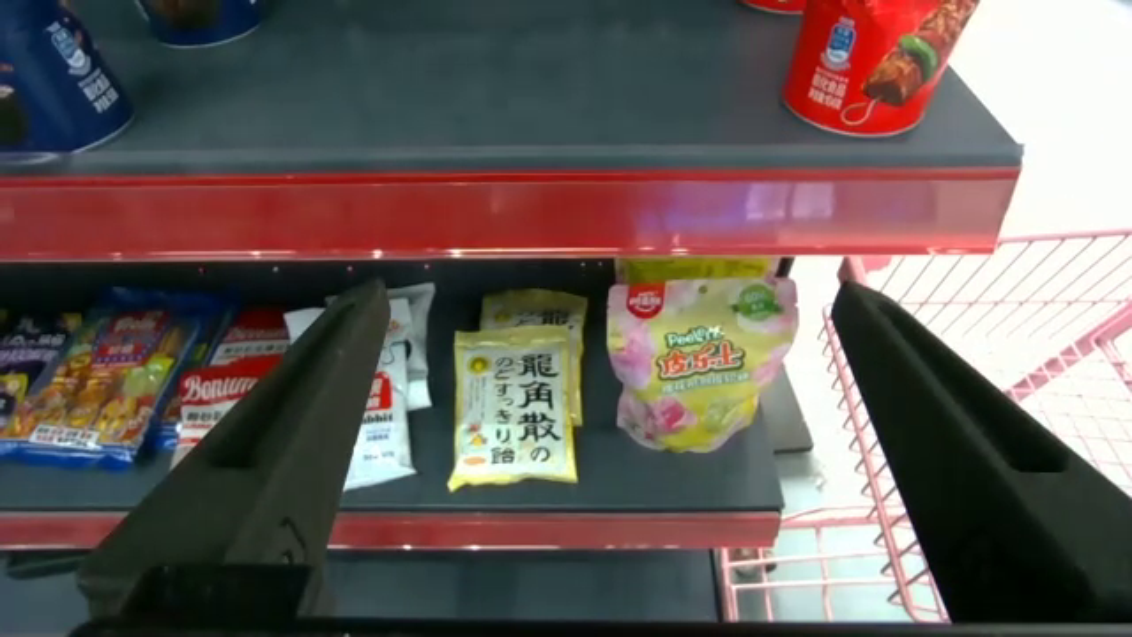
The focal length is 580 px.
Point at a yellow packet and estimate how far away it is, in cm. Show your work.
Location: (513, 361)
Edge pixels: (503, 330), (512, 482)
Size in the image = √((512 − 503)² + (482 − 330)²) = 152 px
Physical size ≈ 17.7 cm
Distance = focal length × physical size ÷ size in the image = 580 × 17.7 ÷ 152 = 67.5 cm
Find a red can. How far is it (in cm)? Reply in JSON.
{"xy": [874, 45], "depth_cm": 24.9}
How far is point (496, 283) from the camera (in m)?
0.78
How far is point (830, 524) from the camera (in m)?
1.04
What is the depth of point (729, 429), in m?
0.66
